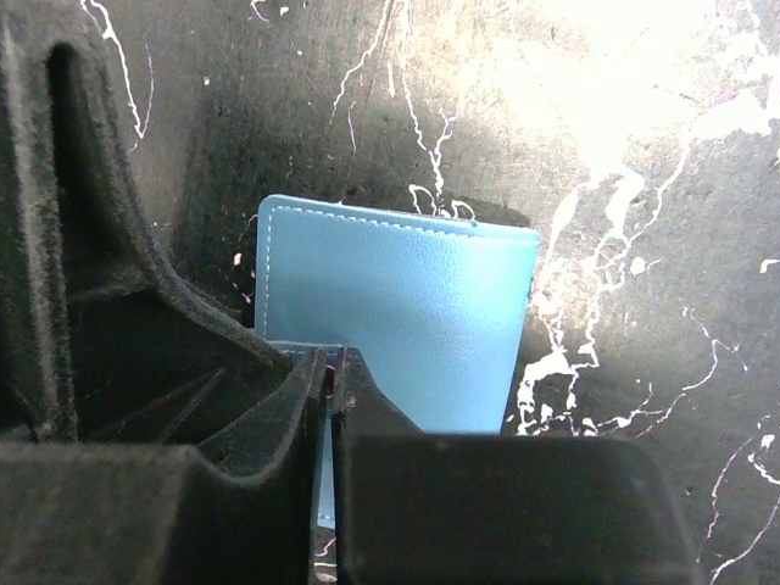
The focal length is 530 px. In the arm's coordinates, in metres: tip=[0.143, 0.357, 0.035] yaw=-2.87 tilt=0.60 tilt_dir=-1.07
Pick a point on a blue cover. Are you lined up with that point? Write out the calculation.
Blue cover: pixel (397, 285)
Going straight down, the gripper lands at: (343, 333)
Gap right in the image ~ 0.018 m
Gap up in the image ~ 0.021 m
Image right, in the arm's axes = (cos(yaw), sin(yaw)) = (cos(-2.87), sin(-2.87)) = (-0.963, -0.268)
Image up, in the arm's axes = (-sin(yaw), cos(yaw)) = (0.268, -0.963)
Move = gap right * image right + gap up * image up = 0.018 * (-0.963, -0.268) + 0.021 * (0.268, -0.963) = (-0.012, -0.025) m
Target = tip + move = (0.143, 0.357) + (-0.012, -0.025) = (0.131, 0.332) m
Length of the move = sqrt((-0.012)**2 + (-0.025)**2) = 0.028 m
Lined up (within 0.02 m)? 0.028 >= 0.02, so no
